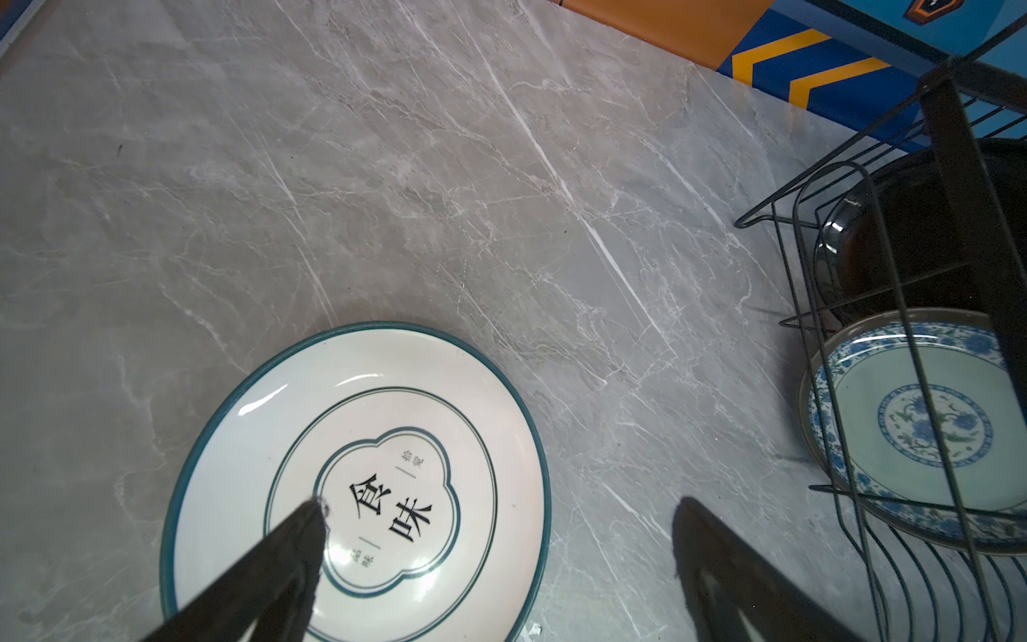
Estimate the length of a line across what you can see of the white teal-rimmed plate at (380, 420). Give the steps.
True span ≈ 17.9 cm
Edge pixels: (177, 482), (548, 482)
Span in the image = 548 - 177 = 371 px
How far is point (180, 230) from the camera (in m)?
0.232
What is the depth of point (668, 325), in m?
0.300
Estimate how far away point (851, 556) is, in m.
0.283
